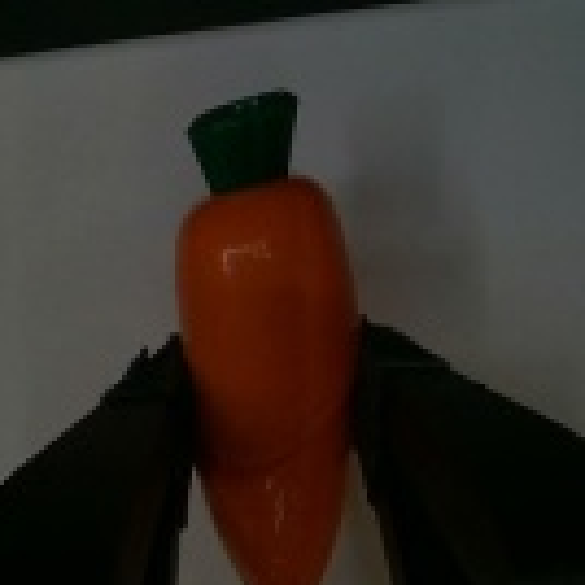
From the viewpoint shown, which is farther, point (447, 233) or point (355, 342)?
point (447, 233)

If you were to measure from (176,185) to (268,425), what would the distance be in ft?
0.28

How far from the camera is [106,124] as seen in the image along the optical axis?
19.3 centimetres

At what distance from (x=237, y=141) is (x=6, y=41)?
11.4 centimetres

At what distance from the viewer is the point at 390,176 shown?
0.18 m

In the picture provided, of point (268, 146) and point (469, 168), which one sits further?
point (469, 168)

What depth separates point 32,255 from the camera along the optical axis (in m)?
0.20

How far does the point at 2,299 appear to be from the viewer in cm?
20.3

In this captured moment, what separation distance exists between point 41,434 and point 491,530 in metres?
0.16

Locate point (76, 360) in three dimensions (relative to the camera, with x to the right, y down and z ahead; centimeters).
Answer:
(-6.4, 1.5, 19.9)

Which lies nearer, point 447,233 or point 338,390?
point 338,390

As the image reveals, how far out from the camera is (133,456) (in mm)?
93

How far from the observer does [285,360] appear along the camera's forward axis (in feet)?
0.39

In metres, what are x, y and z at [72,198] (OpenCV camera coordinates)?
(-0.065, -0.021, 0.196)

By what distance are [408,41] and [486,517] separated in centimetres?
11.7

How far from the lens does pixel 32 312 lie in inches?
7.91

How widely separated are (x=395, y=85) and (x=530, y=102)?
0.107 ft

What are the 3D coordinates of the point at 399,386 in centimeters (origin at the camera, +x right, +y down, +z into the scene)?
(1.7, 1.1, 11.2)

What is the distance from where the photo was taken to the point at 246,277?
0.382 feet

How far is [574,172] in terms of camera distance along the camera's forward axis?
0.562 feet
